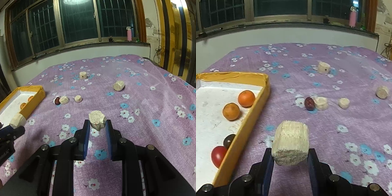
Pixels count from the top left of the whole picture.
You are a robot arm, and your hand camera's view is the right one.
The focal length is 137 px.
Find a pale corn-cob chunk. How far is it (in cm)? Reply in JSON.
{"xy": [291, 144], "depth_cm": 10.6}
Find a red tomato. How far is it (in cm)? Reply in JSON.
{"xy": [219, 156], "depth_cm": 14.5}
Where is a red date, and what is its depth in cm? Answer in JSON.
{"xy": [309, 103], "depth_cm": 24.5}
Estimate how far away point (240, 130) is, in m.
0.16
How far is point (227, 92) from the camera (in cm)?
29.5
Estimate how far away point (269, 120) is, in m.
0.23
